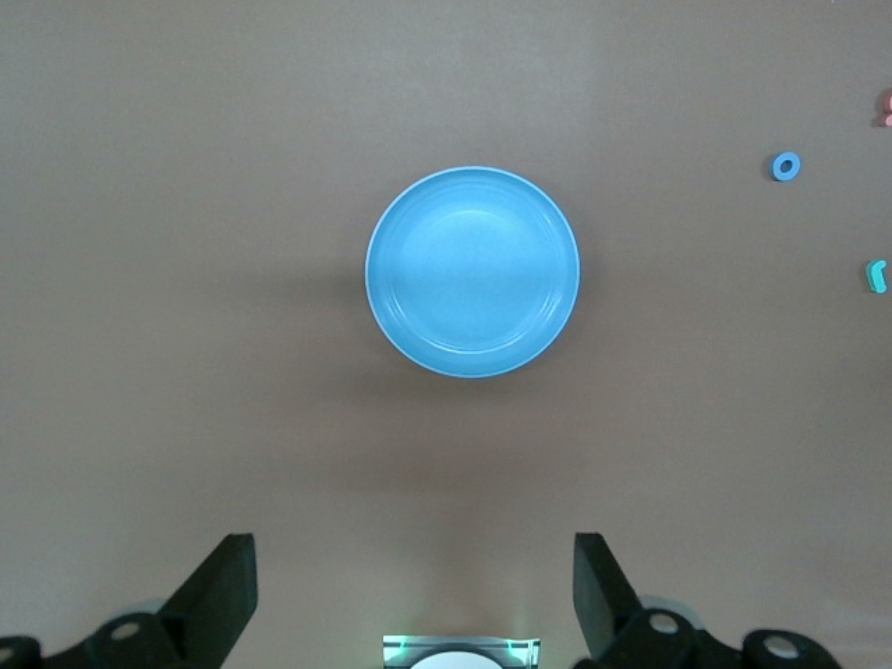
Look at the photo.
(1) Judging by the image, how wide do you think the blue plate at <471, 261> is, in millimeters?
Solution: 197 mm.
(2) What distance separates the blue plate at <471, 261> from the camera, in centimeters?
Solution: 51.1 cm.
